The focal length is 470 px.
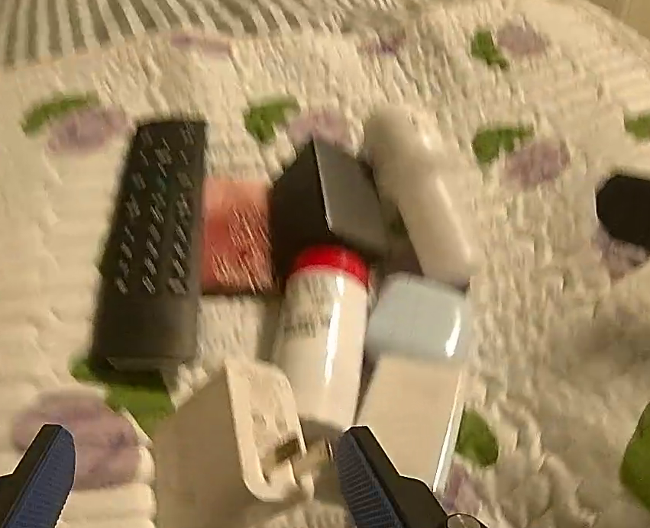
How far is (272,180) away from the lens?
0.263m

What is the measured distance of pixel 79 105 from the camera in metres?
0.250

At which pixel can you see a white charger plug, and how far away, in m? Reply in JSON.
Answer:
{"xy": [231, 451], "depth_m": 0.125}

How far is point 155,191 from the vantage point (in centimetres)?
21.2

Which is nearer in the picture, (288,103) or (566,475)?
(566,475)

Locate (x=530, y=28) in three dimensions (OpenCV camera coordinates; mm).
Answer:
(180, -191, 327)

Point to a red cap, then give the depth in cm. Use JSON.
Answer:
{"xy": [332, 263], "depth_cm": 19.5}

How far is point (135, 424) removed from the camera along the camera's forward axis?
0.514 ft

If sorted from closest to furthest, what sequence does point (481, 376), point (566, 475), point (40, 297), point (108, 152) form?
point (566, 475), point (40, 297), point (481, 376), point (108, 152)

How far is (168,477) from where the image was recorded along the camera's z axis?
145mm

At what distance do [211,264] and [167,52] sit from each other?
6.38 inches

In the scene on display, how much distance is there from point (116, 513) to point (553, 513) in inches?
6.07

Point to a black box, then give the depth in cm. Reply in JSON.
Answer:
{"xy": [326, 203], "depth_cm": 20.6}

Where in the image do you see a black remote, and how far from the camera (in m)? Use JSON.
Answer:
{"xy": [156, 249], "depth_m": 0.191}

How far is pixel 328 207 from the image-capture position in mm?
205

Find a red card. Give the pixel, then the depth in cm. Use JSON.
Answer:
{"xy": [238, 237], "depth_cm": 22.9}

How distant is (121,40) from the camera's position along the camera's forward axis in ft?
0.959

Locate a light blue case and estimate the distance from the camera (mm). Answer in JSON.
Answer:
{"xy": [418, 319], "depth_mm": 207}

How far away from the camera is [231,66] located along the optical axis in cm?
29.4

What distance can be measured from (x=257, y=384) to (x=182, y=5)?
331 millimetres

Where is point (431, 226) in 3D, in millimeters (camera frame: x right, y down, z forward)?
(52, -18, 227)

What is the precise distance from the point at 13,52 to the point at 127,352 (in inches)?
10.92

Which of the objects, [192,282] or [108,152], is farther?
[108,152]
